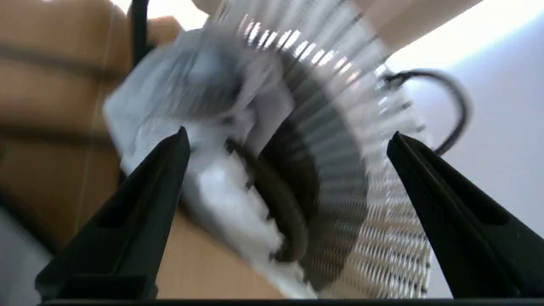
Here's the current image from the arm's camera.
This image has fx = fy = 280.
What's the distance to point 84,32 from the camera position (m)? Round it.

Approximately 0.59 m

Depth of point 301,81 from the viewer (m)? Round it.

Approximately 0.52 m

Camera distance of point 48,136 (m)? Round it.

Approximately 0.54 m

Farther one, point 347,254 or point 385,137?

Point 347,254

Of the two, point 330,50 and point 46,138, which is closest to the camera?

Point 330,50

